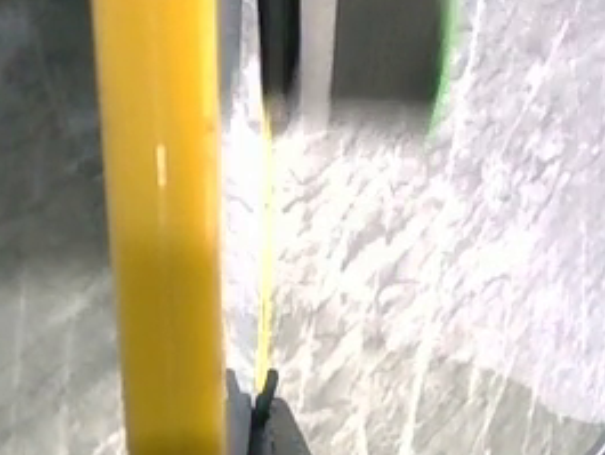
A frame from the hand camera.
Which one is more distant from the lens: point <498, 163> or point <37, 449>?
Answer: My answer is point <498, 163>.
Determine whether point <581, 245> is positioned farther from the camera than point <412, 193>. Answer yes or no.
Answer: Yes.
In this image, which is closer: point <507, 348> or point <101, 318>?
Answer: That would be point <101, 318>.
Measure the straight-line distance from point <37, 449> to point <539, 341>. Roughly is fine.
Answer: Close to 31 cm.
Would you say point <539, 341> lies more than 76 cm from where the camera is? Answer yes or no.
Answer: No.
